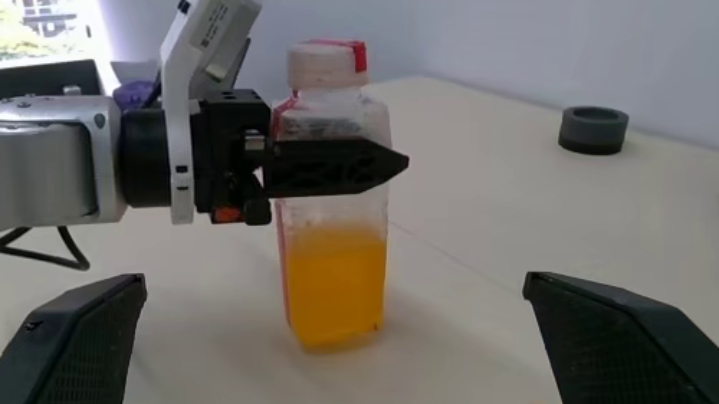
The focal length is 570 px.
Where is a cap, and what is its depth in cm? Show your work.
Pixel: (330, 65)
Endpoints: (290, 65), (366, 62)
Apparent size = √((366 - 290)² + (65 - 62)²) = 76 px
True size ≈ 3.5 cm
Distance from the camera = focal length × true size / apparent size = 570 × 3.5 / 76 = 26.2 cm
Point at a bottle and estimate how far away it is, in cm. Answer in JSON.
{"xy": [332, 239], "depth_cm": 29.0}
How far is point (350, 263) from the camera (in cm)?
30.0
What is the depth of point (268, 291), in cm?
37.9
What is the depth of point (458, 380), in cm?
30.0
